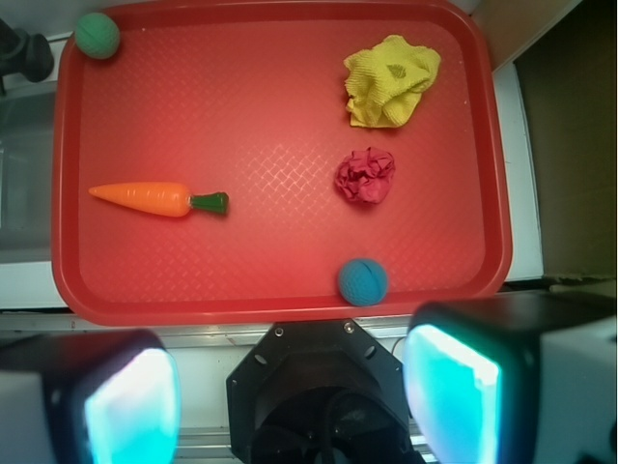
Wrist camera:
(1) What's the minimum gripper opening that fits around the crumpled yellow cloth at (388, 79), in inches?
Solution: 3.1
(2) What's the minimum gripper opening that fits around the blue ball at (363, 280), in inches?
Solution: 1.6
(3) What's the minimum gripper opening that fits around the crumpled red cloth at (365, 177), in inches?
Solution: 1.9
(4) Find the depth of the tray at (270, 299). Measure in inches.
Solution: 11.0
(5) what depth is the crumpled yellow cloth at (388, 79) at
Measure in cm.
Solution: 26.2
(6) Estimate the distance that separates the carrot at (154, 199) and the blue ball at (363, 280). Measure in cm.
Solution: 18.5
